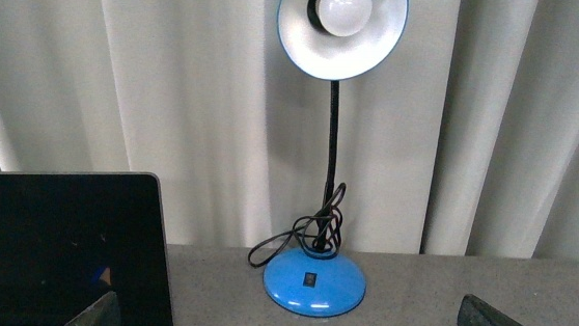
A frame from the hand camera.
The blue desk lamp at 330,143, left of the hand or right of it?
Right.
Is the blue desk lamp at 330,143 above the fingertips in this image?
Yes.
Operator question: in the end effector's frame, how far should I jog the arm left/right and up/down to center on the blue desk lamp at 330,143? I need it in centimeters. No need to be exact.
You'd move 9 centimetres to the right and 11 centimetres down.
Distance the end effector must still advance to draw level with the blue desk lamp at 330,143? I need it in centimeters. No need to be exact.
Still 40 centimetres.
